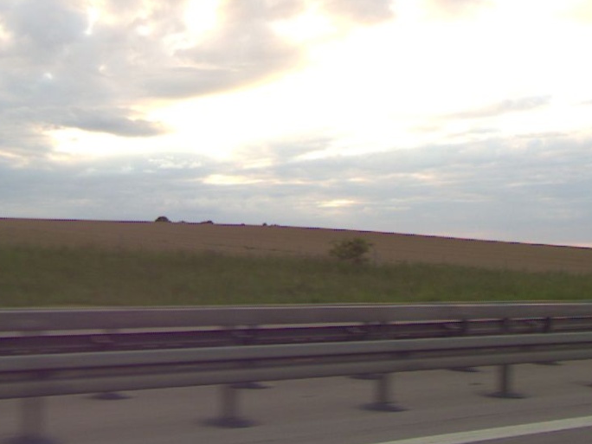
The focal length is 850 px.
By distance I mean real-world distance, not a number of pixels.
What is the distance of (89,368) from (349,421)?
2717 millimetres

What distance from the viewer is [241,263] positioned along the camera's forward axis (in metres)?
38.0

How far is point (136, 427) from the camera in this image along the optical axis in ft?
24.3

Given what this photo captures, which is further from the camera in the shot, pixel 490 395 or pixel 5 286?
pixel 5 286

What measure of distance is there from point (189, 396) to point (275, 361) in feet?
6.94

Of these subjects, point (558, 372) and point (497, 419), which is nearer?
point (497, 419)

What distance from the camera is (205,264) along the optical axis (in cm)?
3597

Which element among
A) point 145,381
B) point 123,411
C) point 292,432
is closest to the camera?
point 145,381

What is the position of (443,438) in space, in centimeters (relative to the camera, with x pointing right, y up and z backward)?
(120, -174, -732)

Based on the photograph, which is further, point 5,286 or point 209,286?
point 209,286

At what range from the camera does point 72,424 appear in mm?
7588

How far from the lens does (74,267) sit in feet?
101

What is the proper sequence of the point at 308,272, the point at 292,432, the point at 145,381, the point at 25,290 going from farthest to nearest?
the point at 308,272
the point at 25,290
the point at 292,432
the point at 145,381

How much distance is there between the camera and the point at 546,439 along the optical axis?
24.7 feet

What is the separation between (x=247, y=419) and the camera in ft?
25.9

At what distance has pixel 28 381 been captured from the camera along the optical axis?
6320 millimetres

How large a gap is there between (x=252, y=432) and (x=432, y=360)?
2.48 metres

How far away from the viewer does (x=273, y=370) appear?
7.83 m

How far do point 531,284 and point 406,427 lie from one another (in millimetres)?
35100

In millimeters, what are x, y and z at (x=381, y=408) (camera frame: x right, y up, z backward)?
(851, -1853, -8988)

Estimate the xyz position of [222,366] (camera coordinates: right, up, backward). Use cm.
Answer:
(-66, -124, -753)

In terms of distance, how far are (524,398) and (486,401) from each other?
1.99 ft

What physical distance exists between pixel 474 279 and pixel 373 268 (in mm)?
4507
